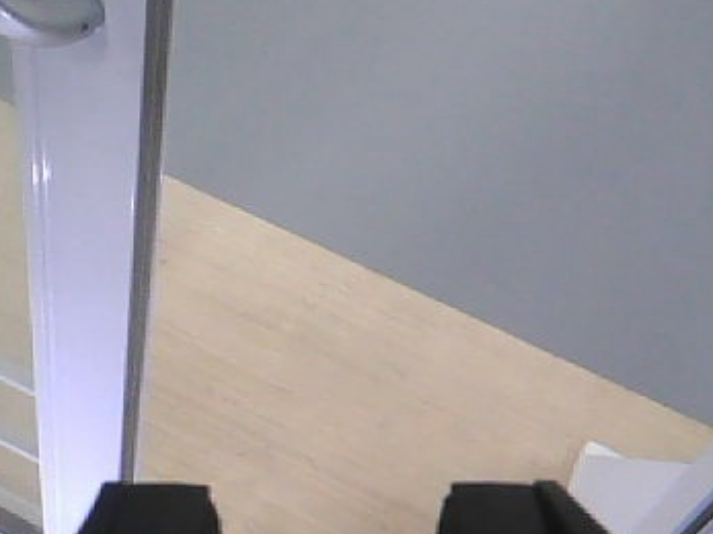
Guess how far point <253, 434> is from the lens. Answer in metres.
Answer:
~1.19 metres.
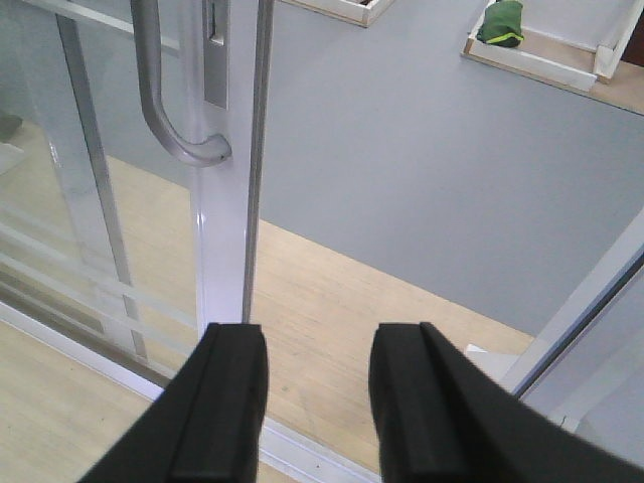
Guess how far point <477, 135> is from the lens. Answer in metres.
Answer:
~1.96 metres.
